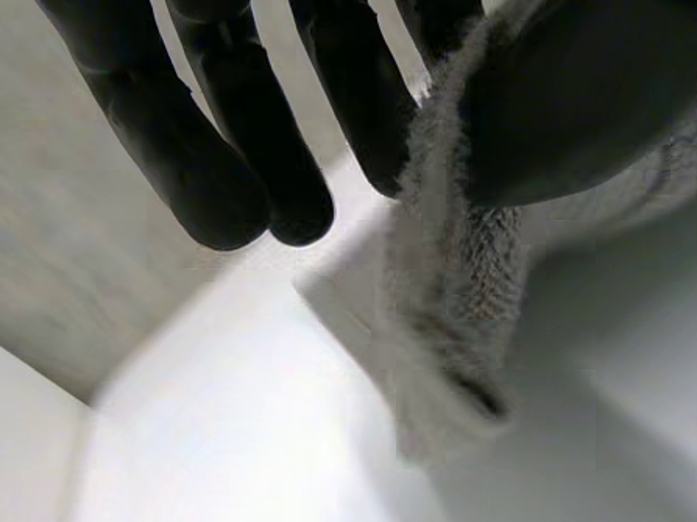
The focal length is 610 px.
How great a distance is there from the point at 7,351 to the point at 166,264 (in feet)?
0.593

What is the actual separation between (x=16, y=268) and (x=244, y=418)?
1.101 ft

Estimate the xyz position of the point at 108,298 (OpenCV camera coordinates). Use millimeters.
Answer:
(-254, 40, 673)

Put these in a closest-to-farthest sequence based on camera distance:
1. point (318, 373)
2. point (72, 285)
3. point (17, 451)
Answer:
point (318, 373)
point (17, 451)
point (72, 285)

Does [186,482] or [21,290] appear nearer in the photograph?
[186,482]

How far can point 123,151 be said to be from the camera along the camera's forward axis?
0.637 metres

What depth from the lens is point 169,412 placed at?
21.14 inches

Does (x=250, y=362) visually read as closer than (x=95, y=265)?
Yes

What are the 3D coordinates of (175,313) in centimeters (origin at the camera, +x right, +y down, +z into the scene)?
(-19.0, 5.8, 69.4)

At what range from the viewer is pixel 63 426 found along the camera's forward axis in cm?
61.2

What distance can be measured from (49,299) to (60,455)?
0.168 m

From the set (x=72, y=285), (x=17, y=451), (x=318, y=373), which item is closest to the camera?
(x=318, y=373)

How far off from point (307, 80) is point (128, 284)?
29.2 cm

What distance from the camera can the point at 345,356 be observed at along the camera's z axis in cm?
42.5

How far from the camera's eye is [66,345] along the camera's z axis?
2.213 ft

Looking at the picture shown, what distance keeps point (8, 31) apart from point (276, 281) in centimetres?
33.7

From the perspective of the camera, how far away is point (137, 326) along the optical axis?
68.9 cm

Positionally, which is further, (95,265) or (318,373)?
(95,265)

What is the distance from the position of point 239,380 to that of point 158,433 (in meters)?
0.089

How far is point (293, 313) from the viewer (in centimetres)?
51.8

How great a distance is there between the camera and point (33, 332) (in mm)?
662

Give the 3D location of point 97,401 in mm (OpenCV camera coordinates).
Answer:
(-267, 150, 677)

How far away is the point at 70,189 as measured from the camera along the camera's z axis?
0.633 meters
